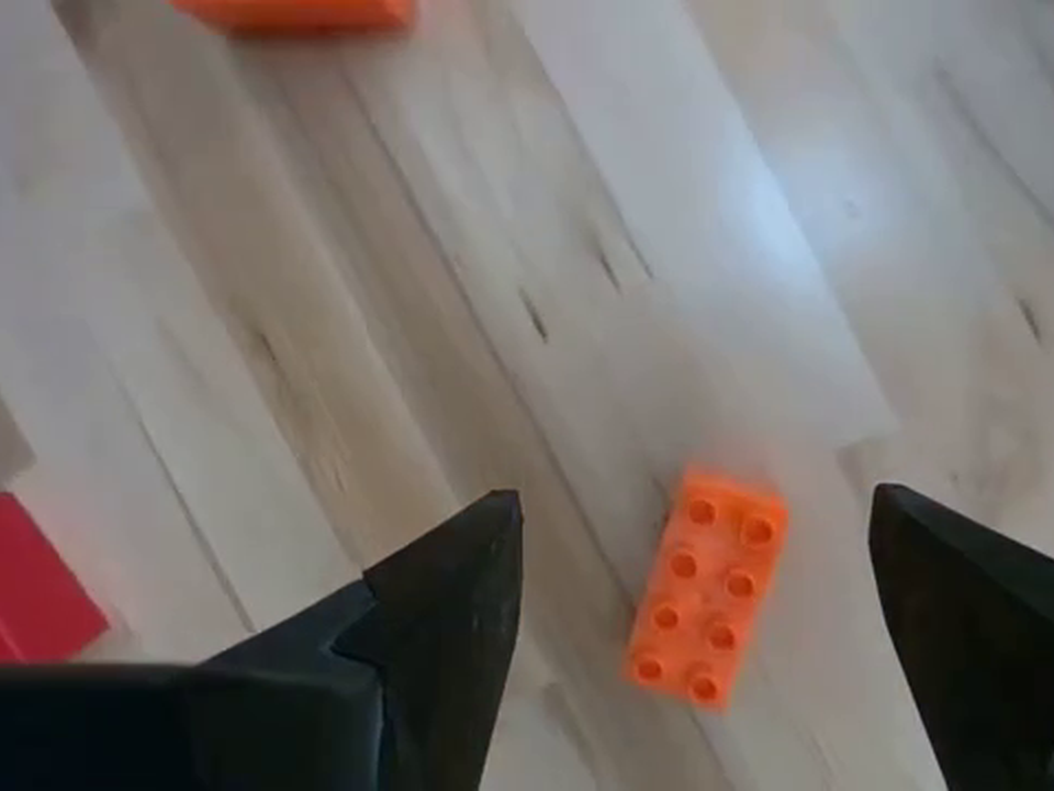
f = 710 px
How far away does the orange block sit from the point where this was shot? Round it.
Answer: 20 centimetres
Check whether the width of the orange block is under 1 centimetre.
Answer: No
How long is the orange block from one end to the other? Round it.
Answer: 6 centimetres
